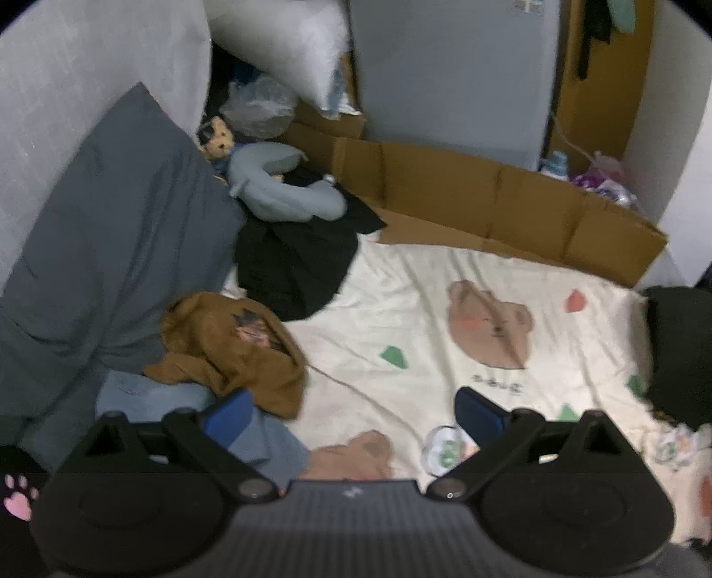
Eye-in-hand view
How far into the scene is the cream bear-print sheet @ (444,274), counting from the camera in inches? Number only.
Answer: 26.1
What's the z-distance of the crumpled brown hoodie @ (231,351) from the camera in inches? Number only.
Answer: 19.2
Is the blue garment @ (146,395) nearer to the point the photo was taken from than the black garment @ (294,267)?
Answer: yes
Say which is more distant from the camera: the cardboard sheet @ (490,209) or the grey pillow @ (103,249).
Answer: cardboard sheet
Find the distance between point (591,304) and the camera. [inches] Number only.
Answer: 22.4
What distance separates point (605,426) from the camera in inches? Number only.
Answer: 2.9
